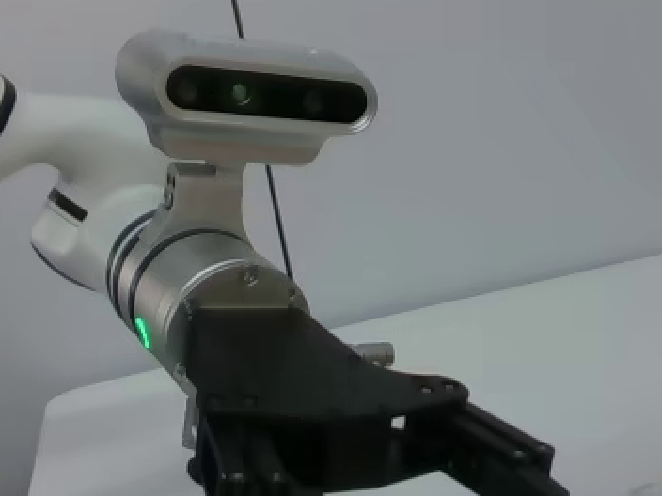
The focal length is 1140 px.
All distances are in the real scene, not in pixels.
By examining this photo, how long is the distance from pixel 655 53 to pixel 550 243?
172mm

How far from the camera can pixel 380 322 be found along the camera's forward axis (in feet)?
2.884

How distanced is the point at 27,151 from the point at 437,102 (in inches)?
16.54

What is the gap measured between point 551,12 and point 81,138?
475 mm

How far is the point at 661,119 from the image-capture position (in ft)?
3.007

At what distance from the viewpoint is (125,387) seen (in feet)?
2.709

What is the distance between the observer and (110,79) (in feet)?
2.750

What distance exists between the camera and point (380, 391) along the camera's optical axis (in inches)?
13.69

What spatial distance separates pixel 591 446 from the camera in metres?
0.580

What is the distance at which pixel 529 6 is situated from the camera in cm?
88.1

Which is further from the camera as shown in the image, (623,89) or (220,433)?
(623,89)

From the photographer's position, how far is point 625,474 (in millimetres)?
541

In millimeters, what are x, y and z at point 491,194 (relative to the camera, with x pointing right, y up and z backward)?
(128, 43, -903)

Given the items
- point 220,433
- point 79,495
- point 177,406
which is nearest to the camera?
point 220,433

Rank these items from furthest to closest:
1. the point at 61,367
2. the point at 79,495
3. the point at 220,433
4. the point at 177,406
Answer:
1. the point at 61,367
2. the point at 177,406
3. the point at 79,495
4. the point at 220,433

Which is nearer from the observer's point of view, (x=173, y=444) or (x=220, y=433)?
(x=220, y=433)

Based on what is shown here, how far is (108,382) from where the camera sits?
849 millimetres

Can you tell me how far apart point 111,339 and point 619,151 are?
0.427m

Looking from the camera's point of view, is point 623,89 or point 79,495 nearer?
point 79,495

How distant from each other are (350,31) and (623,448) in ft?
1.363

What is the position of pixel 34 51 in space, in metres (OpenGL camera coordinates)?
(-0.210, 0.139, -0.825)

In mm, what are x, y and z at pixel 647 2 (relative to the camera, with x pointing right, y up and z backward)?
(250, 193, -897)

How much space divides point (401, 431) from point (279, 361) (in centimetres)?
4.9
